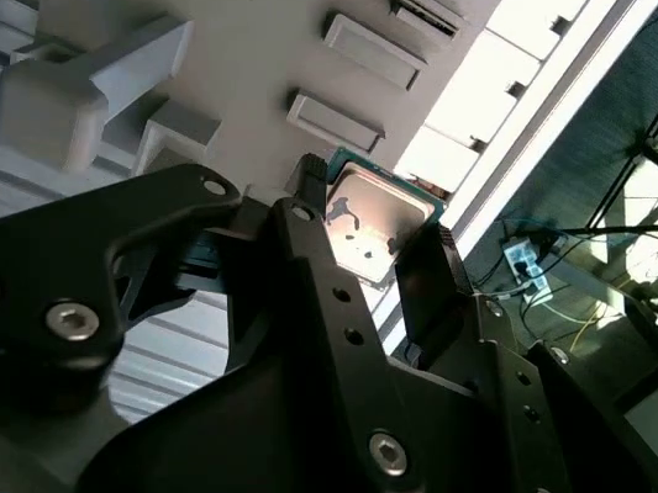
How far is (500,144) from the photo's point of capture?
0.308 metres

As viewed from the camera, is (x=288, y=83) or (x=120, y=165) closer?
(x=288, y=83)

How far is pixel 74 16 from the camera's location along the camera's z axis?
0.270 meters

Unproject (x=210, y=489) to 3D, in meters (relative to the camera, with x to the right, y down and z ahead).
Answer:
(-0.014, 0.028, 0.056)

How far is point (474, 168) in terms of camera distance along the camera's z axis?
0.318 m

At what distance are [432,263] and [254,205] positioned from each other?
5.7 cm

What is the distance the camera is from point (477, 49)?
279mm

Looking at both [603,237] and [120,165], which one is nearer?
[120,165]

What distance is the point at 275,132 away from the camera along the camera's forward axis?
30.1 centimetres

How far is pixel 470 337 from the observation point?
0.367 ft

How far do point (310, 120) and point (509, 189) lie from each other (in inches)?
5.54

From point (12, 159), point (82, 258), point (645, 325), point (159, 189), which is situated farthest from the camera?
point (645, 325)

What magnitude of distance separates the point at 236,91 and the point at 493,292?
4.145ft

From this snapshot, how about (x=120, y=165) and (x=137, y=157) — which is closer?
(x=137, y=157)

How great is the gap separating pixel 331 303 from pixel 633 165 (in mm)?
1349

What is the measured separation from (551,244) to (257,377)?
4.347 feet

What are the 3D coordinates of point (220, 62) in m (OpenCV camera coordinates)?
(-0.061, -0.104, 0.279)

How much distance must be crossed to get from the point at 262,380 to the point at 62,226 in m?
0.040

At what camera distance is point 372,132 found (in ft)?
0.953

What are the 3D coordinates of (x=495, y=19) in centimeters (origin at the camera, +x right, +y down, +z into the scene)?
(9.3, -12.7, 27.0)

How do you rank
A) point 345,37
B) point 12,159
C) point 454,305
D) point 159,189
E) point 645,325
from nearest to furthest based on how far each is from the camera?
point 159,189, point 454,305, point 345,37, point 12,159, point 645,325

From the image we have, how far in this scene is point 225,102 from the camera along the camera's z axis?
0.292 m

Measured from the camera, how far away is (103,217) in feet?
0.278
